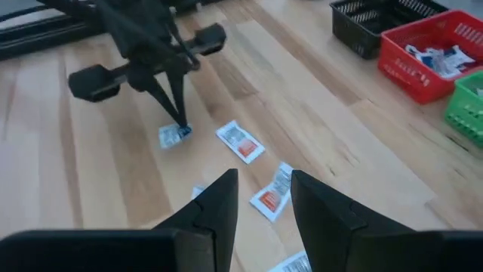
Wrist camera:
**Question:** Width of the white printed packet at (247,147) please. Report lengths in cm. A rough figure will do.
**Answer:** 3 cm

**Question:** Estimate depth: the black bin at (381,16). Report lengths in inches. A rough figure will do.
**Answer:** 18 in

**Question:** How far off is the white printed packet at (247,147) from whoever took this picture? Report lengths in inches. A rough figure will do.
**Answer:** 12 in

